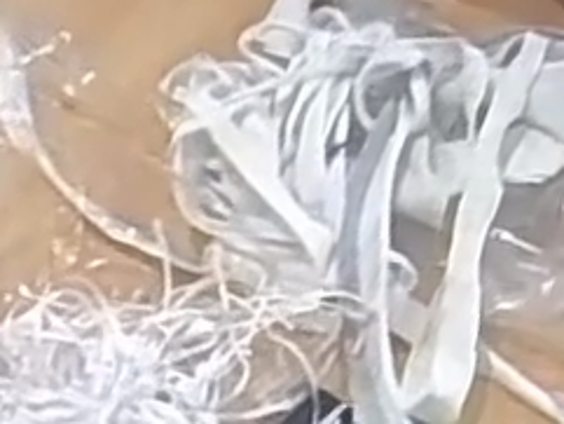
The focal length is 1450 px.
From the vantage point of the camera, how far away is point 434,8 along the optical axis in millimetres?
852

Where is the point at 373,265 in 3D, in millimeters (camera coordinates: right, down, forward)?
(43, 25, 680)

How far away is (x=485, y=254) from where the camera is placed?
2.222 feet

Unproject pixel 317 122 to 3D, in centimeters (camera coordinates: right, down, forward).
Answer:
(1.7, -4.3, 71.5)

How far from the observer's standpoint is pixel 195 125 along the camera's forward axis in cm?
70.8

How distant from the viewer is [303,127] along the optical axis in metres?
0.712

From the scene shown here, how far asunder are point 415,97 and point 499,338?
127 millimetres

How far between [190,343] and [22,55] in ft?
0.518

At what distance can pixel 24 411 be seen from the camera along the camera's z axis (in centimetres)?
62.7

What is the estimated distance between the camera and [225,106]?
711mm

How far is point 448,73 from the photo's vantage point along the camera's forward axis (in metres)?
0.751

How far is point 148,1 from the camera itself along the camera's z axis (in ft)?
2.771

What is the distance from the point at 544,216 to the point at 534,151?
0.038 m

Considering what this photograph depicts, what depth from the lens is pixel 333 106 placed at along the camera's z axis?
72.1 cm

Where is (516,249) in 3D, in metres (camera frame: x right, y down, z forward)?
(0.108, 0.018, 0.679)

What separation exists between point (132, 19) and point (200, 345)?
24.5 centimetres

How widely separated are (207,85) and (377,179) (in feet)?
0.318
